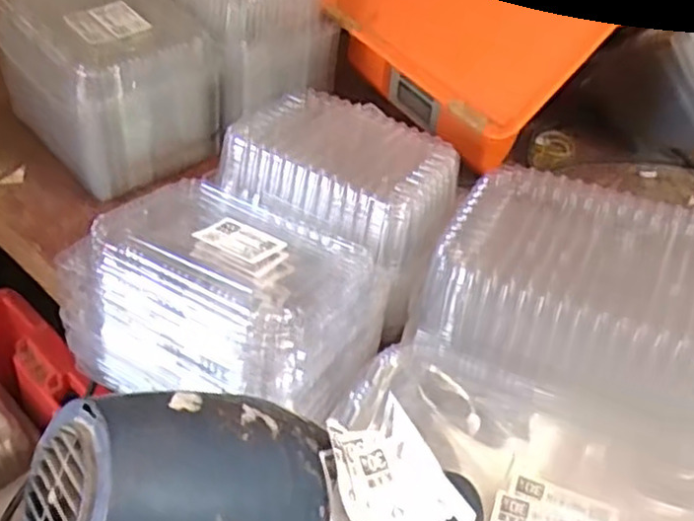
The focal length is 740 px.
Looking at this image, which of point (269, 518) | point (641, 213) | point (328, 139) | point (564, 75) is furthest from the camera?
point (564, 75)

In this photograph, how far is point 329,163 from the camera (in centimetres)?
62.3

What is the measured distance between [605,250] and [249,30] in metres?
0.46

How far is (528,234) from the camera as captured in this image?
0.56 m

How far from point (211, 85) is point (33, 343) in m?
0.43

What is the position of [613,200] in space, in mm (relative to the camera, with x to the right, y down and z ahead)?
(208, -47, 584)

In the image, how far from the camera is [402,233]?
60.1 cm

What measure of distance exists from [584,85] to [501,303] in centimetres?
53.3

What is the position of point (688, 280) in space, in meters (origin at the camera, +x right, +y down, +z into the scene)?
(0.234, 0.014, 0.518)

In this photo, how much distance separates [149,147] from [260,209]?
0.692ft

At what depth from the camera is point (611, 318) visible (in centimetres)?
48.3

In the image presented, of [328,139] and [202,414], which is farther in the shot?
[328,139]

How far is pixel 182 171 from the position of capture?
2.754 feet

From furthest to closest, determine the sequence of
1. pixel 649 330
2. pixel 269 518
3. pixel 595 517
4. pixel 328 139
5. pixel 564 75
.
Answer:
1. pixel 564 75
2. pixel 328 139
3. pixel 649 330
4. pixel 595 517
5. pixel 269 518

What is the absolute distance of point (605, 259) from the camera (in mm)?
535

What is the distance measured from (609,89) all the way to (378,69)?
0.945 ft

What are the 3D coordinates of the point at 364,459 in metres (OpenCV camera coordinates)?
(0.007, 0.085, 0.321)

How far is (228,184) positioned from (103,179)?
20.3 cm

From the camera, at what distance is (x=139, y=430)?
0.26 m

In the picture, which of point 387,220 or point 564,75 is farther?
point 564,75

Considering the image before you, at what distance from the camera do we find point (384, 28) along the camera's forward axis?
86.2cm

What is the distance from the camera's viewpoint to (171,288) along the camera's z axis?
49.7 cm

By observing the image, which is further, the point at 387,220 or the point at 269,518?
the point at 387,220
